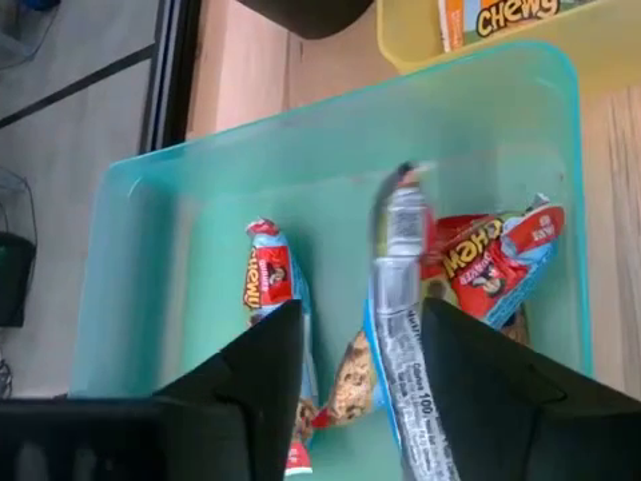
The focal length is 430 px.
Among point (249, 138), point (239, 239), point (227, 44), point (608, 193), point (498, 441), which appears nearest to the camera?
point (498, 441)

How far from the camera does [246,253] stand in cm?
27.9

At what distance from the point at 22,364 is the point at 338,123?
2392 millimetres

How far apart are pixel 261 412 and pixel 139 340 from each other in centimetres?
25.1

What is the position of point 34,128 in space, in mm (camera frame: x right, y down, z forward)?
(-1617, -630, 2447)

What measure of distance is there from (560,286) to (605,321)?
0.021m

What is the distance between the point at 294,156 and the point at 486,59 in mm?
113

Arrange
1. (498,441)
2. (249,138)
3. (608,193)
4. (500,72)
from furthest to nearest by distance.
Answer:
(249,138), (608,193), (500,72), (498,441)

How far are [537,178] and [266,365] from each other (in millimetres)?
164

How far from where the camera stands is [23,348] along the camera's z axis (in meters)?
2.042

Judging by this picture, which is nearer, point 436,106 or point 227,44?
point 436,106

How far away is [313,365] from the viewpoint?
23.0 cm

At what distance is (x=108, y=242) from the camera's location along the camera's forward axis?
27.1 centimetres

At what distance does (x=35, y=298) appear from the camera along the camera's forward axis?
2066 millimetres

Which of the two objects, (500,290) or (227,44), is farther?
(227,44)

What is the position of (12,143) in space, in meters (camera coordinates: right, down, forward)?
(-1.833, -0.577, 2.581)

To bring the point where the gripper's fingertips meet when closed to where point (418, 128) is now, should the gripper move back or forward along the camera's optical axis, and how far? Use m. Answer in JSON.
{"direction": "forward", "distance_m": 0.082}

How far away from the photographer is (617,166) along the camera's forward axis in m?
0.172

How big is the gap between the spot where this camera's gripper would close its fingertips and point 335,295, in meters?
0.126

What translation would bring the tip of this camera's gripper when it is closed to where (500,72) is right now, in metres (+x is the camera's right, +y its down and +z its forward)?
(0.050, -0.078, 0.039)

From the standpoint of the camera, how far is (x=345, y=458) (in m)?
0.212

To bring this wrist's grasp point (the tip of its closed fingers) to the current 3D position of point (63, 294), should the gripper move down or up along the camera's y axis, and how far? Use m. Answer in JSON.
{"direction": "down", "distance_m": 0.221}

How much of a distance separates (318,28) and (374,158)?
0.095 meters

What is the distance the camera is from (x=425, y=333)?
0.327 ft

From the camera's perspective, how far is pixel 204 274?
296 mm

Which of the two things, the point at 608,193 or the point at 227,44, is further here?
the point at 227,44

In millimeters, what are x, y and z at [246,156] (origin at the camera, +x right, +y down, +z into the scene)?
(-40, -45, 236)
